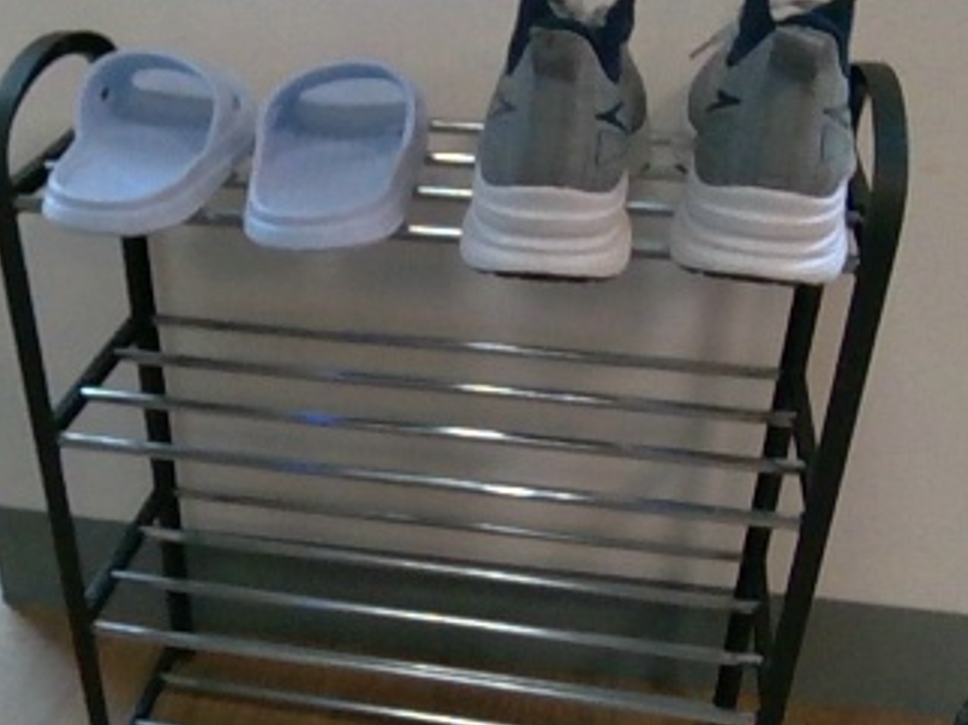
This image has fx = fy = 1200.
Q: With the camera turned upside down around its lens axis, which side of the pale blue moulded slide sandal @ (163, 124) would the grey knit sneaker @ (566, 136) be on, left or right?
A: left
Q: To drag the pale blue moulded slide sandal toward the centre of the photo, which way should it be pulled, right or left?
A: right
